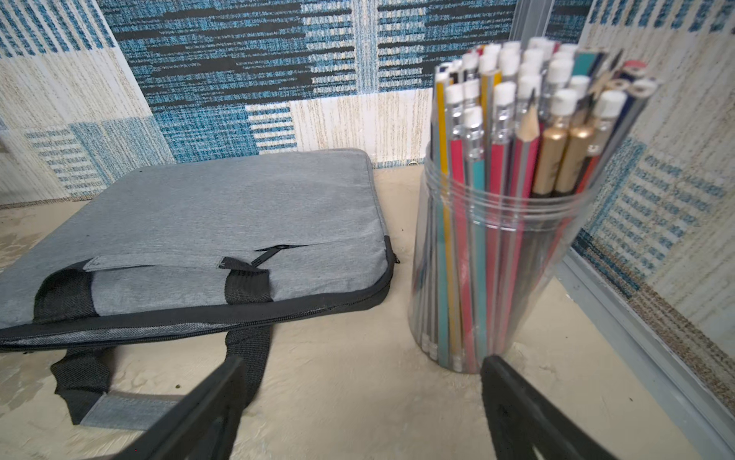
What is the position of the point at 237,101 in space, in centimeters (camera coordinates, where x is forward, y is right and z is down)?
(40.5, -19.7, -18.5)

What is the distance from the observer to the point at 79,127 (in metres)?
0.405

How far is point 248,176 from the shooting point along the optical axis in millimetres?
371

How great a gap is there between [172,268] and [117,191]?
247 millimetres

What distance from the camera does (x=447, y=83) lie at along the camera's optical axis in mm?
106

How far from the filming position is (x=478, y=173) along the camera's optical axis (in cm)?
11.2

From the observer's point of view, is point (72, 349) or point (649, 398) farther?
point (72, 349)

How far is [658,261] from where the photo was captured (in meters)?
0.251

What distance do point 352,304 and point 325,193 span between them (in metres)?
0.165

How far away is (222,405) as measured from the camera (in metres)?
0.079

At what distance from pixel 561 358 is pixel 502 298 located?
4.26 inches

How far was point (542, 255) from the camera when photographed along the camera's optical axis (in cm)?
12.9

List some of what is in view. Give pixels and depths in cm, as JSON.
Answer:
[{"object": "pencil jar", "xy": [497, 258], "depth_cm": 13.2}]

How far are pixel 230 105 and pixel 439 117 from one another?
0.405 meters

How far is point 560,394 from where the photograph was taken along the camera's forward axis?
184 millimetres

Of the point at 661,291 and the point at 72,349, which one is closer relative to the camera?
the point at 72,349

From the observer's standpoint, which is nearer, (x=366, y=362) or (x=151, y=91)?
(x=366, y=362)

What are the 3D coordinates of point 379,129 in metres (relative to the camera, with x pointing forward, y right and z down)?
(0.447, 0.028, -0.160)
